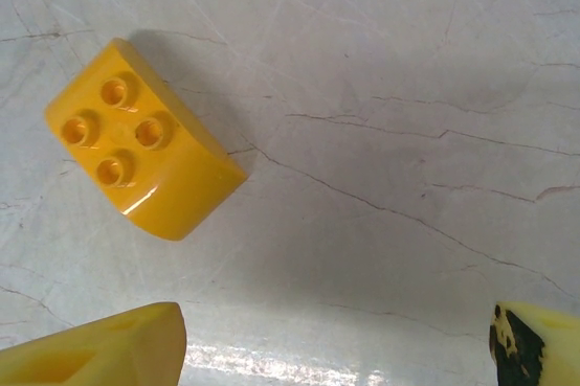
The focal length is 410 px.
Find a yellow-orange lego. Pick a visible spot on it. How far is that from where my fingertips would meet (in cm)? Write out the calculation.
Where the fingertips would meet: pixel (336, 323), depth ~ 9.3 cm
Yellow-orange lego: pixel (141, 140), depth ~ 11.6 cm
Forward = object depth - fingertip depth = 11.6 - 9.3 = 2.3 cm
Right of the fingertips ~ -5.5 cm
Down from the fingertips ~ -4.3 cm
Distance = sqrt(forward**2 + right**2 + down**2) = sqrt(2.3**2 + (-5.5)**2 + (-4.3)**2) = 7.4 cm
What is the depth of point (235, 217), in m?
0.136
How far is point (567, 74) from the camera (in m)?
0.125
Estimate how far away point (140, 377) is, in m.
0.074
